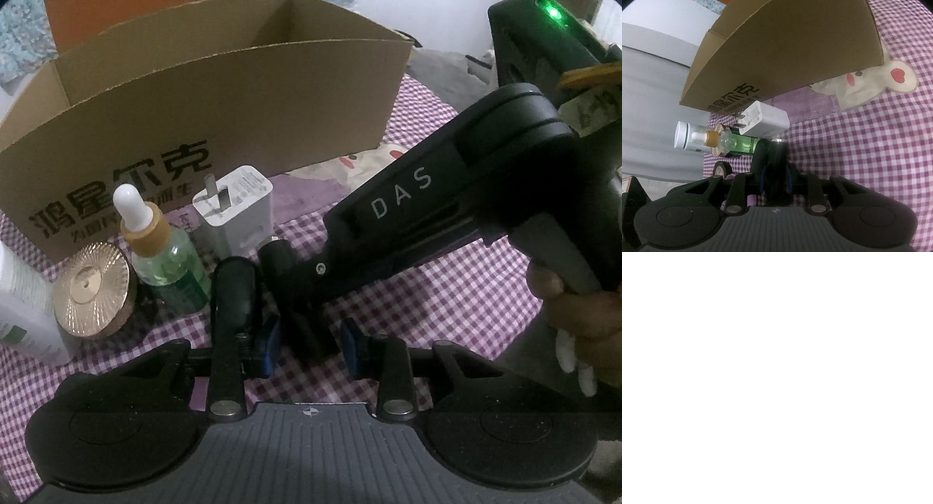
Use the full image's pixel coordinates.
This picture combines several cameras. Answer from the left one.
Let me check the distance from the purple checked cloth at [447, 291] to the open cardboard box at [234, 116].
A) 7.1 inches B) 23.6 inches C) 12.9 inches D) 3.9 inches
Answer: A) 7.1 inches
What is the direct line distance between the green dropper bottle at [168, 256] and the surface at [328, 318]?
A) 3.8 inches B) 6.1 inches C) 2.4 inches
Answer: A) 3.8 inches
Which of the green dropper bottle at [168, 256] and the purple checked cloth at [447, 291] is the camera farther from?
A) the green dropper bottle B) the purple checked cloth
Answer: B) the purple checked cloth
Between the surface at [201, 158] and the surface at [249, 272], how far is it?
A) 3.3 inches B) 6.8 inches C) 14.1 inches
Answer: A) 3.3 inches
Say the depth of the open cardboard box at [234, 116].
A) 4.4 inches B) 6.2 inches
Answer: B) 6.2 inches
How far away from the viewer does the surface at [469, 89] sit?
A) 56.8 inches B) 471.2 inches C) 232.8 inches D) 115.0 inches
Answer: A) 56.8 inches
